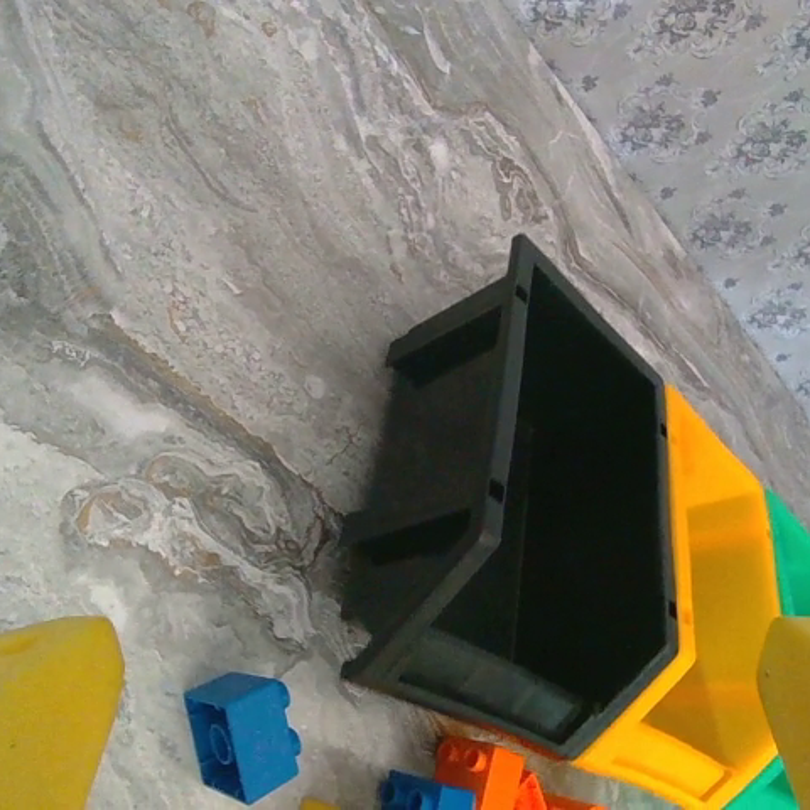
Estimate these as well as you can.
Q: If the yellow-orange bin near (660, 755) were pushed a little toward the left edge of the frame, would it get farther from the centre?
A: no
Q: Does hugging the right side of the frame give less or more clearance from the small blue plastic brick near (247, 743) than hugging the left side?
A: more
